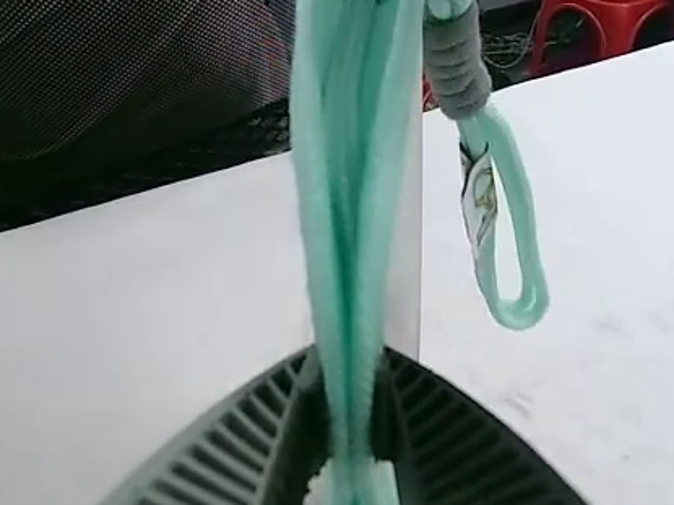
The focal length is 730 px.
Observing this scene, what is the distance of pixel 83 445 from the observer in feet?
1.065

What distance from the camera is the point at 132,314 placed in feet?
1.252

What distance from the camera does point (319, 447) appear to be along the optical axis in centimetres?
12.6

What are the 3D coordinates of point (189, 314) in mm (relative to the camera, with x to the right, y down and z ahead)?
(-74, 31, 374)

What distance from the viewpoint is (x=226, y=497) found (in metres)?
0.101

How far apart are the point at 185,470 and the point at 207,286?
0.937ft

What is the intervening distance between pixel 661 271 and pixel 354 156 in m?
0.290

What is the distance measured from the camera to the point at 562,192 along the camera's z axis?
44.0 centimetres

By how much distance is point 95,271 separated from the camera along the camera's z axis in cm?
41.3

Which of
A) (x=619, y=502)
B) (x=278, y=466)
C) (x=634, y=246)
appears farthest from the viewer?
(x=634, y=246)

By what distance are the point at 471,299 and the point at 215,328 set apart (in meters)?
0.134

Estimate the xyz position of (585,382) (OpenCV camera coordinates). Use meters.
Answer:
(0.112, 0.059, 0.328)

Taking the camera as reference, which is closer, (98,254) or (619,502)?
(619,502)

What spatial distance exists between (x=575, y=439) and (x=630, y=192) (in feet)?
0.590

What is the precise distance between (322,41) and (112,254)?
0.315 meters

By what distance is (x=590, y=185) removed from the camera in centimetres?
43.8

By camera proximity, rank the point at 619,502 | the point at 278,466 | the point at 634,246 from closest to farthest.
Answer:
the point at 278,466, the point at 619,502, the point at 634,246

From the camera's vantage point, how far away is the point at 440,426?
11.3cm

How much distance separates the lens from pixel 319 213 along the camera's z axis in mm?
132

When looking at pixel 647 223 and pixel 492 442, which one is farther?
pixel 647 223

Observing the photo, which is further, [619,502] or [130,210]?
[130,210]

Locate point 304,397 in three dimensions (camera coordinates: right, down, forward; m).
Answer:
(-0.005, 0.024, 0.123)

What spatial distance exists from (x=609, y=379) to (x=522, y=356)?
1.63 inches
